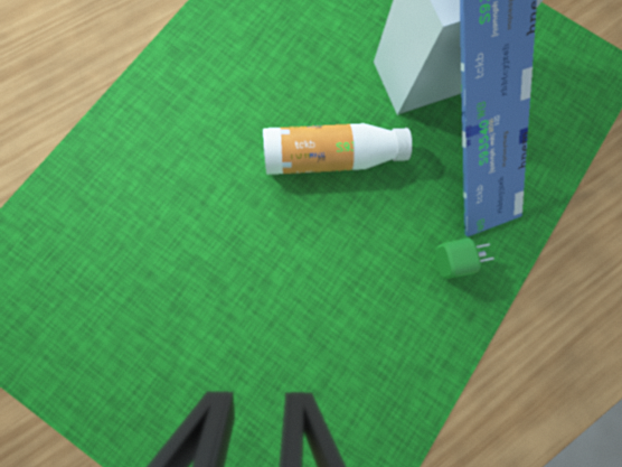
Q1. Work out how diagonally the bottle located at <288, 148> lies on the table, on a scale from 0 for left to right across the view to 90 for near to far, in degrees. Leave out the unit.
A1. 4

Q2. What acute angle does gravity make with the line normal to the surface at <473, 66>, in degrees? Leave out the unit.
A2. 45

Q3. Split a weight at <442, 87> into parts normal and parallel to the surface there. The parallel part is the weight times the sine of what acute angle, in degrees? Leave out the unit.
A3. 90

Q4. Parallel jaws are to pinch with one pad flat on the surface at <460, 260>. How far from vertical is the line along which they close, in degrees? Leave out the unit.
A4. 2

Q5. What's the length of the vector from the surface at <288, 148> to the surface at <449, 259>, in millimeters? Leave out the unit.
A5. 172

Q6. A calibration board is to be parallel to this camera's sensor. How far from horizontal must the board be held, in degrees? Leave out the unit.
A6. 11

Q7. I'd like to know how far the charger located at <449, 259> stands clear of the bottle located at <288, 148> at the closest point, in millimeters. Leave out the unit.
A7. 85

